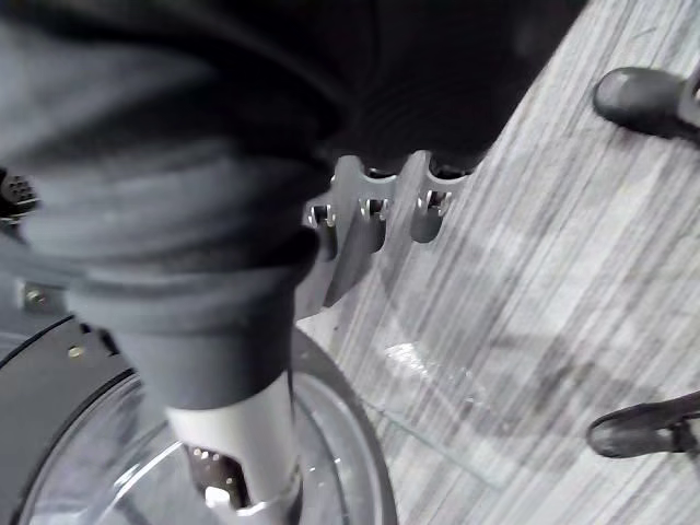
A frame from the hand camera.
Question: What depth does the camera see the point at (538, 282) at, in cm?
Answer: 53.8 cm

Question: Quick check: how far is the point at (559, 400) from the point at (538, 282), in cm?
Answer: 20.4 cm

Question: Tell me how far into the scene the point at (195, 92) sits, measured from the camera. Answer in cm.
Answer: 4.1 cm

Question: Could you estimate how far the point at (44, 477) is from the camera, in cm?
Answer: 19.4 cm

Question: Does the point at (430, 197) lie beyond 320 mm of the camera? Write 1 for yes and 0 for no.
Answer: 0

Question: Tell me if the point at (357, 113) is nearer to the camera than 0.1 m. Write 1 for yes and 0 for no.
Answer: 1

